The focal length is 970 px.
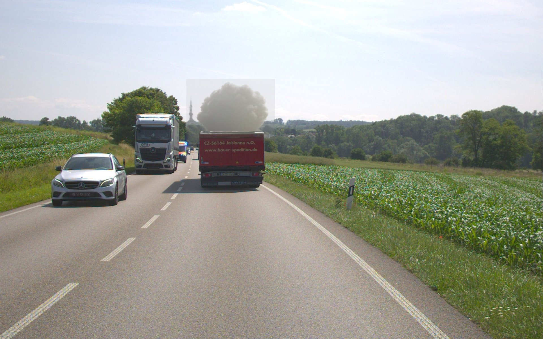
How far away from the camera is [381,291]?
10643 millimetres

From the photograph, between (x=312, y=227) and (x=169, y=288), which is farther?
(x=312, y=227)

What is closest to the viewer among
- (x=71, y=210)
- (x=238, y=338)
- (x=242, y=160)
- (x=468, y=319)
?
(x=238, y=338)

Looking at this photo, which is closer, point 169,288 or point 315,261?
point 169,288

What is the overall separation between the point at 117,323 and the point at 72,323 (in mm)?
404

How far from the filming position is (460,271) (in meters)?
11.7

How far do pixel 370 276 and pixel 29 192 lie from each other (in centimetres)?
2109

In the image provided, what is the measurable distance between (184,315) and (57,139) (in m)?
70.6

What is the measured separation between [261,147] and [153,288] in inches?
1028

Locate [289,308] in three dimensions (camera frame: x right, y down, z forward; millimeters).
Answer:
(194, 1379, 9441)

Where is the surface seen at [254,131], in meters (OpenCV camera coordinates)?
(-0.56, -1.30, 36.73)

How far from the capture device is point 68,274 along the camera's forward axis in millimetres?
12015

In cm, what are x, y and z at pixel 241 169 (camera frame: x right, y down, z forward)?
(-126, 17, 4364)

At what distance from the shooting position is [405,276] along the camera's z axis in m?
11.9

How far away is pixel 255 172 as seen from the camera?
3693 centimetres

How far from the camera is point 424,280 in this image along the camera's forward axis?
11.6m

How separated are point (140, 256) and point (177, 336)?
6.12 metres

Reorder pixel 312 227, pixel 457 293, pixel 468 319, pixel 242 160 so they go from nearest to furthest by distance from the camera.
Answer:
pixel 468 319, pixel 457 293, pixel 312 227, pixel 242 160

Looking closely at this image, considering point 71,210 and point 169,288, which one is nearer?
point 169,288

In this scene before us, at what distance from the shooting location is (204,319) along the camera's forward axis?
341 inches

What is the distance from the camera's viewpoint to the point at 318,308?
952cm

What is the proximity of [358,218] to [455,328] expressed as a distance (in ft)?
39.0

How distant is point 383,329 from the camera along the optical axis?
27.4 feet
